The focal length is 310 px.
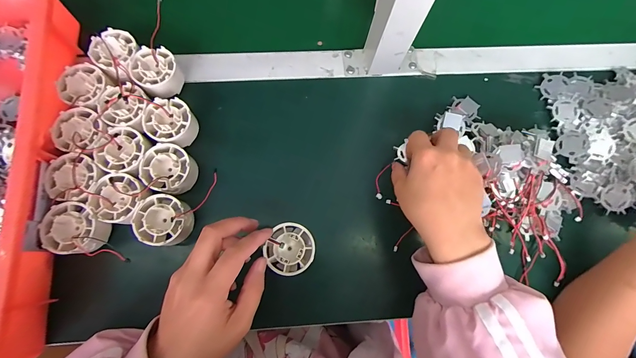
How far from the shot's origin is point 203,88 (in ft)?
1.31

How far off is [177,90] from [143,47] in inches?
2.29

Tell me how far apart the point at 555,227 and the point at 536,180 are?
75mm

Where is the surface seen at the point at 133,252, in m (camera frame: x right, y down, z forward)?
(-0.223, 0.088, 0.370)

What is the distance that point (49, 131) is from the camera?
0.33 m

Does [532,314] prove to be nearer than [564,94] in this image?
Yes

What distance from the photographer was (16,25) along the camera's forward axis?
0.40 meters

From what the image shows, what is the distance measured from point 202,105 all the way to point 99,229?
0.18 m

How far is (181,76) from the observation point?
379 mm

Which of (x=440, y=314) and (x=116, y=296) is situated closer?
(x=440, y=314)

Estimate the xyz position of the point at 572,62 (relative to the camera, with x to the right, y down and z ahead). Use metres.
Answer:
(0.360, -0.165, 0.432)

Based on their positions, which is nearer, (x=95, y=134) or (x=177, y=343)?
(x=177, y=343)

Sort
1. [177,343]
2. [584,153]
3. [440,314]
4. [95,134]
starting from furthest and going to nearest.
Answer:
[584,153]
[95,134]
[440,314]
[177,343]

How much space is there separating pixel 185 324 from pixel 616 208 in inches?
18.90

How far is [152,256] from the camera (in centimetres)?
38.2

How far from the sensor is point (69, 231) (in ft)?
1.06

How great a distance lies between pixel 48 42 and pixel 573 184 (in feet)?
2.03

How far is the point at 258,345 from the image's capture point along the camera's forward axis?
0.40 meters

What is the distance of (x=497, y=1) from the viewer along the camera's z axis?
1.51 meters

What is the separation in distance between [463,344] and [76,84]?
478 mm

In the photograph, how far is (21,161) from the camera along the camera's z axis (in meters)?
0.28

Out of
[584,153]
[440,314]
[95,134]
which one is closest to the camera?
[440,314]

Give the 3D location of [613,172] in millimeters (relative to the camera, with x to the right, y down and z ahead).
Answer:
(358, -8, 371)
